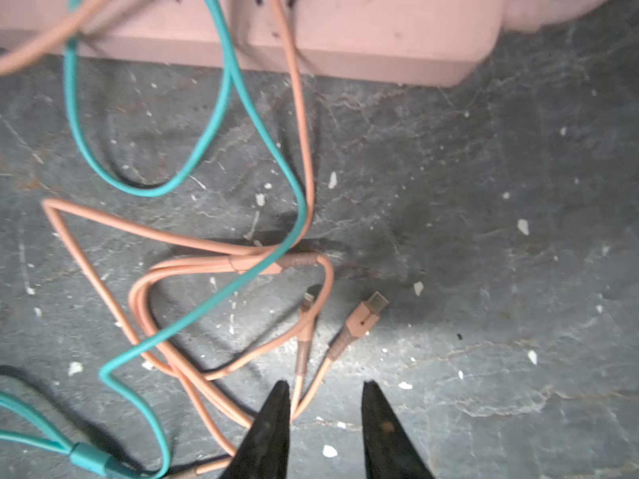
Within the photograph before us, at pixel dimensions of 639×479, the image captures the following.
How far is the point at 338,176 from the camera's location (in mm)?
125

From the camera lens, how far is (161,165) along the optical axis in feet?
0.457

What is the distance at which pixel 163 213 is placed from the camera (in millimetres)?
143

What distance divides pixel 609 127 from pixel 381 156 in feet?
0.297

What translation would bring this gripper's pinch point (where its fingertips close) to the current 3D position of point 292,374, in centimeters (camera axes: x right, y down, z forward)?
(-1.9, 1.6, 4.9)

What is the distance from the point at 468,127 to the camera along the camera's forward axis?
113mm

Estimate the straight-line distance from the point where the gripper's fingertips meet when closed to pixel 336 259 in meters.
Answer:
0.055

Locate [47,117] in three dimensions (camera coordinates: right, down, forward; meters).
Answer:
(-0.143, -0.060, 0.147)

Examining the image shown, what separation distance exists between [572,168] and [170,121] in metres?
0.183

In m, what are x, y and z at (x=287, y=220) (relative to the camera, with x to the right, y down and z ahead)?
(-0.016, -0.008, 0.132)

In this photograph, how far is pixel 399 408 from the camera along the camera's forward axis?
136 millimetres

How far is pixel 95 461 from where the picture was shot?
0.163m

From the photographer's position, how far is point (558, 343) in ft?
0.389

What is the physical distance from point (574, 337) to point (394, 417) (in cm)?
10.5

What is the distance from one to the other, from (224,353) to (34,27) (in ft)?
0.505

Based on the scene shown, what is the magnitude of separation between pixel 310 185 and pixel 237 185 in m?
0.037

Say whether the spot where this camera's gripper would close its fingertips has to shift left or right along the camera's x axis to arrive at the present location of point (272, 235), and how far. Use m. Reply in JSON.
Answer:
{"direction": "left", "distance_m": 0.027}

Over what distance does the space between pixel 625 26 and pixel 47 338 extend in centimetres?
31.9

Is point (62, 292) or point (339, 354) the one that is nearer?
point (339, 354)

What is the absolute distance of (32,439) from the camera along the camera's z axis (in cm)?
16.2

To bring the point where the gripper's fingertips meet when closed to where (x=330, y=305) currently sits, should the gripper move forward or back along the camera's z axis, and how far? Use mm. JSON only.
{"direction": "forward", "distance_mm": 40}

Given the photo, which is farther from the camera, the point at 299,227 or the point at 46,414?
the point at 46,414

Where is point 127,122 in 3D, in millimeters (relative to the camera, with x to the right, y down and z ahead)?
(-97, -55, 139)

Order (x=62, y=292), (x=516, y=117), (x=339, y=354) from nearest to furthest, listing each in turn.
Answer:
(x=516, y=117) → (x=339, y=354) → (x=62, y=292)

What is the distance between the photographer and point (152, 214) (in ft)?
0.474

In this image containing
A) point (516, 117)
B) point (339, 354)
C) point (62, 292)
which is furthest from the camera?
point (62, 292)
